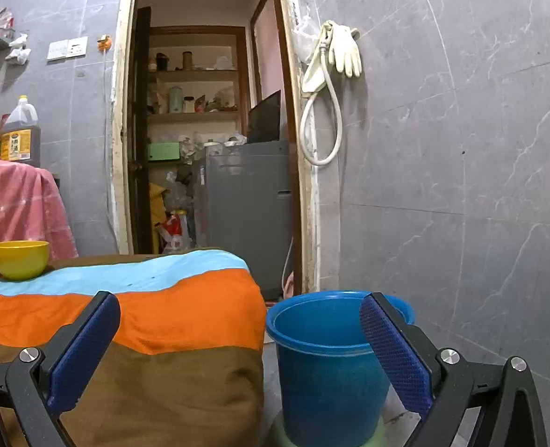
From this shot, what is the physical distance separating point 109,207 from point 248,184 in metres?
0.714

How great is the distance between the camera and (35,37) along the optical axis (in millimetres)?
665

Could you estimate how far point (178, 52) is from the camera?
2.059m

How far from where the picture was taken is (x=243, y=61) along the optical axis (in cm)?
216.1

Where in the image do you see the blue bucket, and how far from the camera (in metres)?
[328, 371], 0.381 metres

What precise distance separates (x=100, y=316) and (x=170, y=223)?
6.120 ft

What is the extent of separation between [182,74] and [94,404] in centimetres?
242.2

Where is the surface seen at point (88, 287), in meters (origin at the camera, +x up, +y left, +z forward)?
(-0.110, 0.301, 0.390)

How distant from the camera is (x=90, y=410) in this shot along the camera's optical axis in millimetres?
158

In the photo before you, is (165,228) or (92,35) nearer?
(92,35)

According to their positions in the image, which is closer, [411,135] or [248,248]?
[411,135]

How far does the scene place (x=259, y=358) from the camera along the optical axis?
0.295m

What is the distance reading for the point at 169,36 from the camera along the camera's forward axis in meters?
1.949

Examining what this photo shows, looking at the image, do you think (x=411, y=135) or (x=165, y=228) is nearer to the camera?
(x=411, y=135)

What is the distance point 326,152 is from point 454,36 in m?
0.694

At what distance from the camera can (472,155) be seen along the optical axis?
53.5 cm

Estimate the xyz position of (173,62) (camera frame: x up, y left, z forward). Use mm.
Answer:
(1371, 831, 2052)

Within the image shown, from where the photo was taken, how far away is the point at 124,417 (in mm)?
168

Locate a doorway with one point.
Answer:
(211,109)
